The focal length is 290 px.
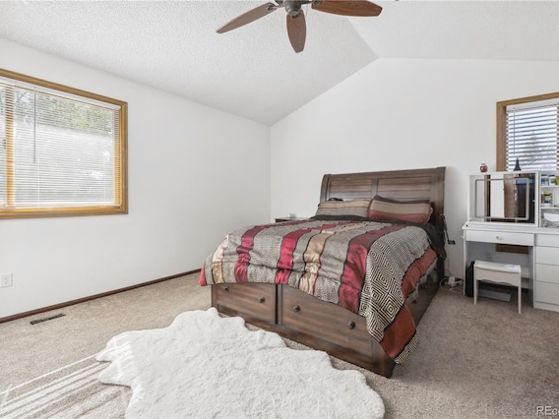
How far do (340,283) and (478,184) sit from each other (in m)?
2.56

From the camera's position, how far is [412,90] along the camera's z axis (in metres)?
3.78

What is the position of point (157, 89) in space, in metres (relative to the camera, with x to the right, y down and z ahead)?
(-1.52, -1.50, 3.62)

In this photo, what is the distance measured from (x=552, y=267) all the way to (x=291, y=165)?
11.8 ft

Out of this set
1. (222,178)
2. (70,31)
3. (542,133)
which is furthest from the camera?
(222,178)

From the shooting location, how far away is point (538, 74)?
3007mm

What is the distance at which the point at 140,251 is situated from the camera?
3479mm

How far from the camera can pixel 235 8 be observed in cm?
258

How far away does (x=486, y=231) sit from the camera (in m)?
2.92

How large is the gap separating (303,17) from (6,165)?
9.18ft

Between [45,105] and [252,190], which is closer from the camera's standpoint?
[45,105]

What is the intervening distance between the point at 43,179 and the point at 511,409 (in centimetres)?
388

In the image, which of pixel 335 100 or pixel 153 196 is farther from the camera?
pixel 335 100

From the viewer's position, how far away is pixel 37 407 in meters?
1.46

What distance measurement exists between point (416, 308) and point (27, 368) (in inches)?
105

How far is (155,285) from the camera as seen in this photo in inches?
138

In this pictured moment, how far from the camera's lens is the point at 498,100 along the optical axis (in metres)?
3.23

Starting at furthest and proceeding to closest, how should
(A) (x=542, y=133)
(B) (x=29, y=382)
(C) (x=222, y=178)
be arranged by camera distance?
(C) (x=222, y=178)
(A) (x=542, y=133)
(B) (x=29, y=382)

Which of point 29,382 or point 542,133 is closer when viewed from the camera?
point 29,382

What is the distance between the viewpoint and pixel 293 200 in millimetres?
5031

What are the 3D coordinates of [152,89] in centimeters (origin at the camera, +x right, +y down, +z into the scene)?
(-157, -147, 356)

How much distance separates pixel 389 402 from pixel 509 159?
123 inches

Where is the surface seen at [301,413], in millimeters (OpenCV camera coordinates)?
(104, 958, 1344)
